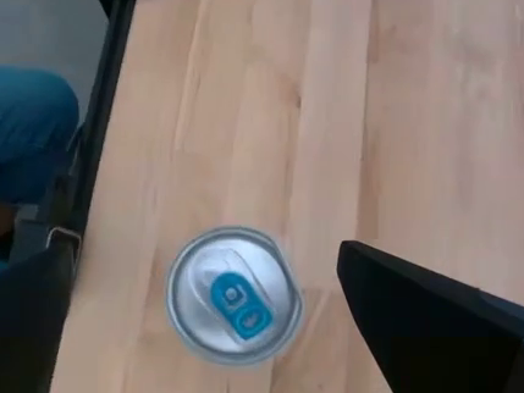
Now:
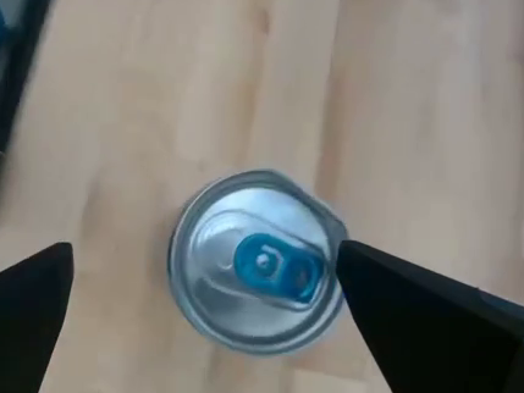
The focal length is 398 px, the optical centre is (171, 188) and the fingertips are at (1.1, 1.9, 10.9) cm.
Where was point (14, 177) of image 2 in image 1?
[92, 253]
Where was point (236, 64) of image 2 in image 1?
[272, 138]
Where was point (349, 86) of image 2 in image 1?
[383, 146]
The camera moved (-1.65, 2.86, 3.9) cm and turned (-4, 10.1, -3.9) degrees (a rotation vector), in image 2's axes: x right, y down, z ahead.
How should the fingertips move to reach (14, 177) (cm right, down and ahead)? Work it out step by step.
In image 1: (92, 253)
Lens distortion: small
Corrected for the turn = (92, 253) rotated by (4, -10.1, 3.9) degrees = (13, 219)
Shift in y = 219 - 177 = 42 px
Pixels from centre = 219 - 188 = 31 px
Depth = (focal length · move down - pixels from centre · move ahead) / shift = (398 · 2.86 - 31 · 3.9) / 42 = (1138.28 - 120.9) / 42 = 1017.38 / 42 = 24.2 cm
Right of the camera = (x - centre x) · depth / focal length = (14 - 171) · 24.2 / 398 = -9.5 cm
Down from the camera = (y - centre y) · depth / focal length = (177 - 188) · 24.2 / 398 = -0.7 cm
From the fingertips = (right, down, depth) - fingertips = (-9.5, -0.7, 24.2) - (1.1, 1.9, 10.9) = (-10.6, -2.6, 13.3) cm
Would the fingertips close on that exact spot? no
